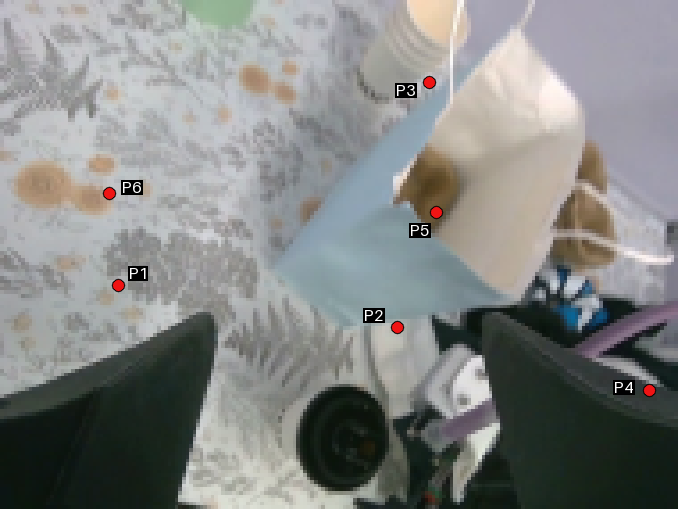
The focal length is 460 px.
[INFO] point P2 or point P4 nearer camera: point P4
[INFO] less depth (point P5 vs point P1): point P1
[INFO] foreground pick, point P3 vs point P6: point P6
